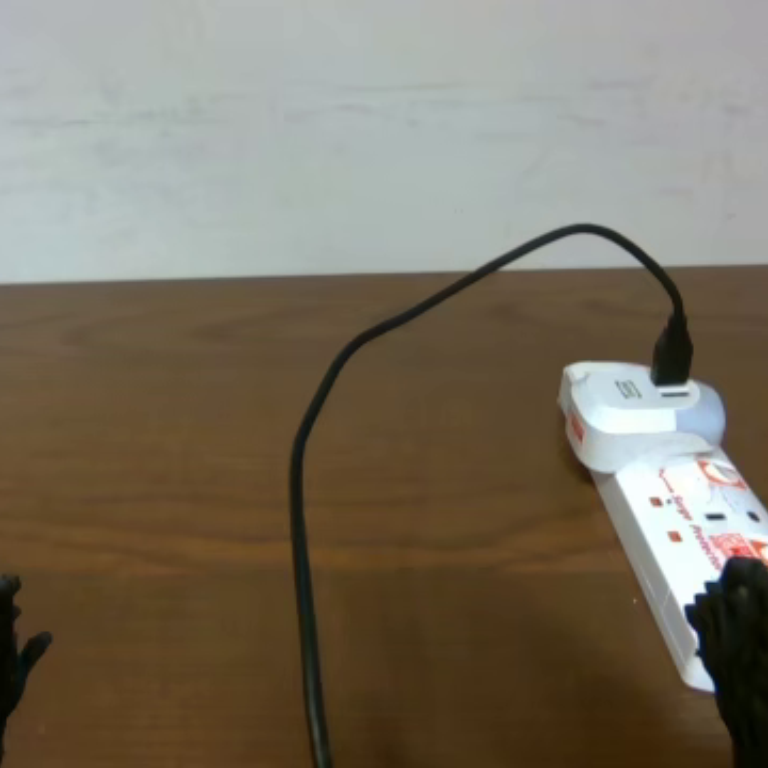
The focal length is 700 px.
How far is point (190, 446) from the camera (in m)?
0.407
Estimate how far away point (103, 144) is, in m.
0.568
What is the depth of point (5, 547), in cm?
34.4
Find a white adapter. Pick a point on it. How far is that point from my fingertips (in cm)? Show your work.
Where the fingertips would meet: at (343, 634), depth ≈ 9.5 cm
White adapter: at (643, 427), depth ≈ 32.4 cm
Ahead = object depth - fingertip depth = 32.4 - 9.5 = 22.9 cm
Right of the fingertips ≈ 14.0 cm
Down from the fingertips ≈ -1.3 cm
Total distance = sqrt(ahead^2 + right^2 + down^2) = sqrt(22.9^2 + 14.0^2 + (-1.3)^2) = 26.9 cm
